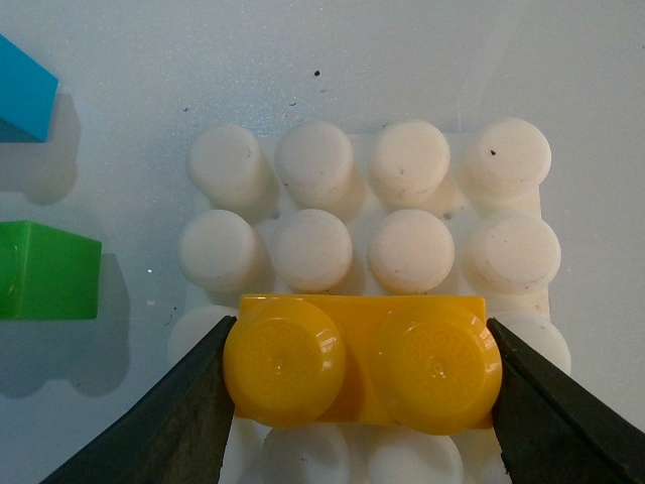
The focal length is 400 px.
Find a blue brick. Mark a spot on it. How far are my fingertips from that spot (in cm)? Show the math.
Where the fingertips would meet: pixel (356, 332), depth ~ 10.2 cm
Blue brick: pixel (23, 95), depth ~ 15.8 cm
Ahead = object depth - fingertip depth = 15.8 - 10.2 = 5.6 cm
Right of the fingertips ~ -12.7 cm
Down from the fingertips ~ -8.2 cm
Straight-line distance = sqrt(ahead**2 + right**2 + down**2) = sqrt(5.6**2 + (-12.7)**2 + (-8.2)**2) = 16.1 cm
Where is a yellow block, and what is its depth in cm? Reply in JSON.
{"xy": [363, 373], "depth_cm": 8.9}
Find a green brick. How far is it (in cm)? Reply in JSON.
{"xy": [46, 270], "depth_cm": 12.9}
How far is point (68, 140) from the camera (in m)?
0.167
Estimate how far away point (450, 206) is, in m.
0.130
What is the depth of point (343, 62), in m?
0.164
